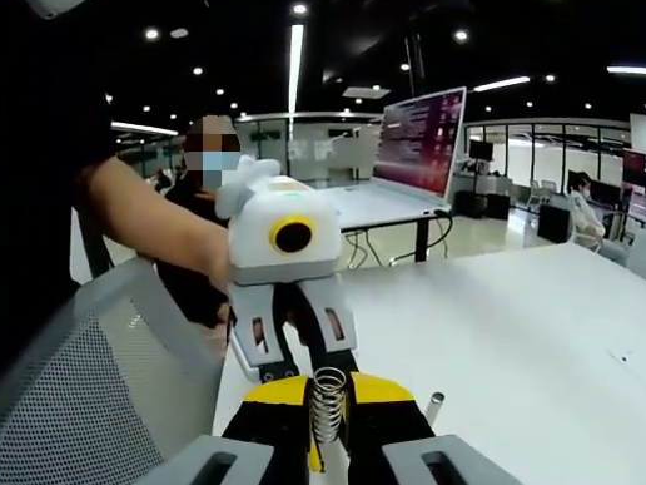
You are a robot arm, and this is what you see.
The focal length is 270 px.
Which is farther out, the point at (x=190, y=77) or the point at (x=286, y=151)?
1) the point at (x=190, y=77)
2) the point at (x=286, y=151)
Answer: 2) the point at (x=286, y=151)
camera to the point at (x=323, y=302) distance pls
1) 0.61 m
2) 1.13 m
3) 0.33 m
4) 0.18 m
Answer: 4) 0.18 m
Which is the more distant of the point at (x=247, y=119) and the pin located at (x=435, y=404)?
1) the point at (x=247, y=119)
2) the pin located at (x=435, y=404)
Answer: 1) the point at (x=247, y=119)
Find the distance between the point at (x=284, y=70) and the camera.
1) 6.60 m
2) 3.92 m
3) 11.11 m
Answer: 2) 3.92 m
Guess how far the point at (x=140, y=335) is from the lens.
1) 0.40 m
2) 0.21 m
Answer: 2) 0.21 m
